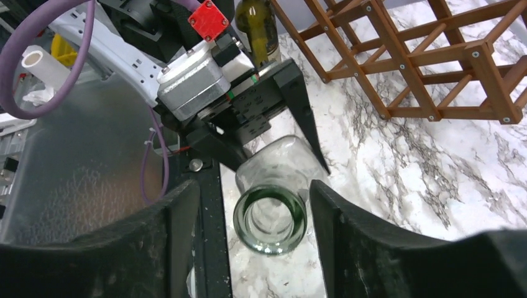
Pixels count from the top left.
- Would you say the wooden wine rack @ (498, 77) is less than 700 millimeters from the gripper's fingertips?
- yes
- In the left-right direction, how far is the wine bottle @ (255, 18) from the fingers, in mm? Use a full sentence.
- The side-to-side move that centers the gripper on the wine bottle @ (255, 18) is 11 millimeters to the left.
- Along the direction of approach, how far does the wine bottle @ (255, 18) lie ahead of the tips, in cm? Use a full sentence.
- To be level with the wine bottle @ (255, 18), the gripper must still advance 40.2 centimeters.
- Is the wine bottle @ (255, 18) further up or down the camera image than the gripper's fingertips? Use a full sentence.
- The wine bottle @ (255, 18) is further up in the camera image.
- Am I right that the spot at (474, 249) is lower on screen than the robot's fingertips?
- Yes.
